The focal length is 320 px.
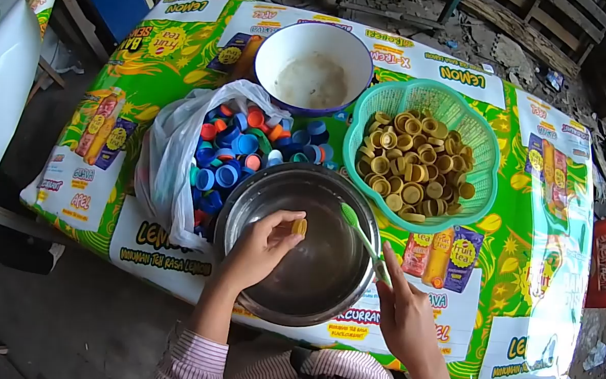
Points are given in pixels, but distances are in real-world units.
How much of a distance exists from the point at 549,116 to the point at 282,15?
702 mm

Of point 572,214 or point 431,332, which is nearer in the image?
point 431,332

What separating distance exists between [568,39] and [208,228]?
2391 millimetres

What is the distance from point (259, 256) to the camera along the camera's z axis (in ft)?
1.186

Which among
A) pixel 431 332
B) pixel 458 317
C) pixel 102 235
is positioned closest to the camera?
pixel 431 332

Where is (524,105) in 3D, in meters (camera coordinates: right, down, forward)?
(0.516, -0.207, 0.590)

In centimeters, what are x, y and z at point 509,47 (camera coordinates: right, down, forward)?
(133.8, -96.4, 159.7)

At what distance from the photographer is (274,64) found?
593 millimetres

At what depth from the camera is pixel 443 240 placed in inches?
19.67

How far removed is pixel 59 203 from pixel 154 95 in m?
0.311

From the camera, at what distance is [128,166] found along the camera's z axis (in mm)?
548

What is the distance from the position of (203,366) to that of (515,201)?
0.603 meters

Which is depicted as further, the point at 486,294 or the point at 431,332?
the point at 486,294

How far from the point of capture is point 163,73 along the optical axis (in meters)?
0.619

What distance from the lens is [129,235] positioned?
19.56 inches

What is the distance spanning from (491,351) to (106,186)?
0.782 m

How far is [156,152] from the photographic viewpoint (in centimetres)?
46.4

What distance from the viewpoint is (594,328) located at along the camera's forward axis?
114.1 centimetres

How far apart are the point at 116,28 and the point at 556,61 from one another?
8.680 feet

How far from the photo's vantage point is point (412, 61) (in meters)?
0.619

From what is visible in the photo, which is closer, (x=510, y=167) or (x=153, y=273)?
(x=153, y=273)

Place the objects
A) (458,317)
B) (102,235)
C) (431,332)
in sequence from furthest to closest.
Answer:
(102,235) → (458,317) → (431,332)

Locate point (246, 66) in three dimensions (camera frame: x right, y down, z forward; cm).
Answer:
(-11.9, -25.1, 60.3)
